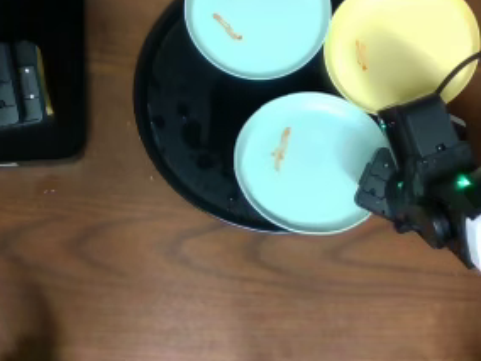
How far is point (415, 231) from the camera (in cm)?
79.9
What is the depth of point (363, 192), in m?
0.796
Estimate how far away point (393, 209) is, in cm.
77.4
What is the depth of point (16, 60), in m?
0.601
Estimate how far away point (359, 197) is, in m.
0.796
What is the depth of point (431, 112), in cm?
67.7
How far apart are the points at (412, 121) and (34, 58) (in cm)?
32.6
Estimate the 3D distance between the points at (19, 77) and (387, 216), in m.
0.405
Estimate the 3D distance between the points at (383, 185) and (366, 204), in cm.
2.6
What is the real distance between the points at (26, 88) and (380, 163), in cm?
37.9
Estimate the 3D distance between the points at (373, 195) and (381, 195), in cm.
0.9
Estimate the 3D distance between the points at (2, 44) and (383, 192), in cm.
41.9
